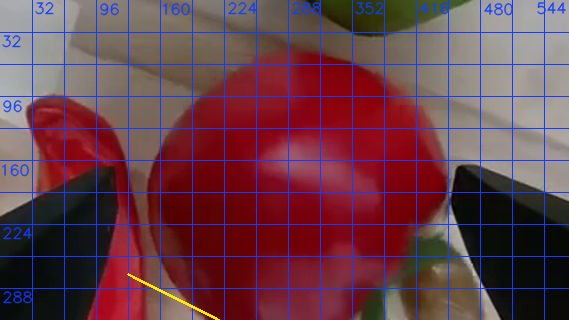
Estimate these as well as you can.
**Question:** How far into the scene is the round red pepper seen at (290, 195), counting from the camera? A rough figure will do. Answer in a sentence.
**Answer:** From the lens, the round red pepper seen at (290, 195) is about 91 millimeters away.

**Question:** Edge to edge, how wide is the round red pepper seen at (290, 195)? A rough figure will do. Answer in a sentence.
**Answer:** The round red pepper seen at (290, 195) is roughly 53 millimeters across.

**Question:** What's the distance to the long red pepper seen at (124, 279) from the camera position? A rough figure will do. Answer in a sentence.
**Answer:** The distance from the camera to the long red pepper seen at (124, 279) comes out to 136 millimeters.

